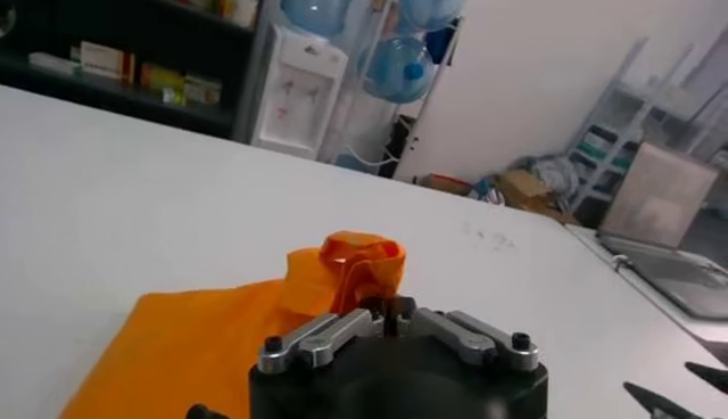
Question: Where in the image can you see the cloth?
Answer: (x=192, y=341)

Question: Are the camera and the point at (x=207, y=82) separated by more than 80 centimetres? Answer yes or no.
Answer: yes

